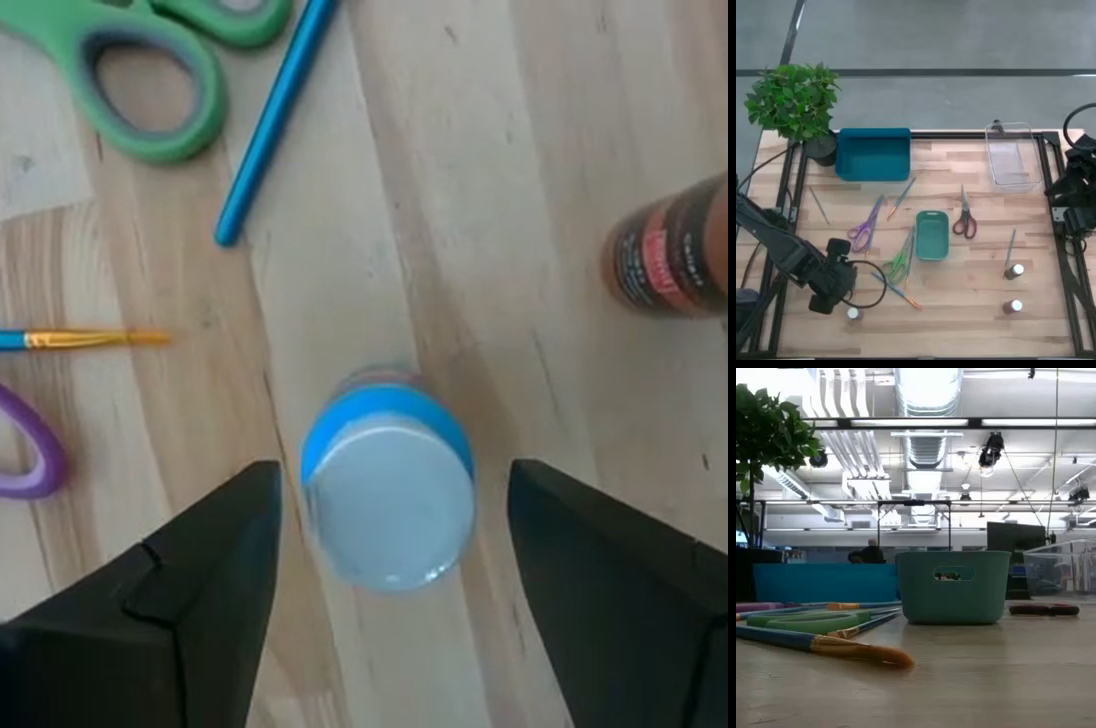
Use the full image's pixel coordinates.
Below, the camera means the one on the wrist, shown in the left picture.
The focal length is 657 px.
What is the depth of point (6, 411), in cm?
20.2
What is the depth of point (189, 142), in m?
0.192
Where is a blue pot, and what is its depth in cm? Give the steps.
Position in the image: (387, 480)
Opposite edges: (302, 486), (472, 486)
Apparent size = 472 − 302 = 170 px
Actual size ≈ 2.7 cm
Distance = focal length × actual size / apparent size = 657 × 2.7 / 170 = 10.4 cm
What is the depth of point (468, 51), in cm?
19.2
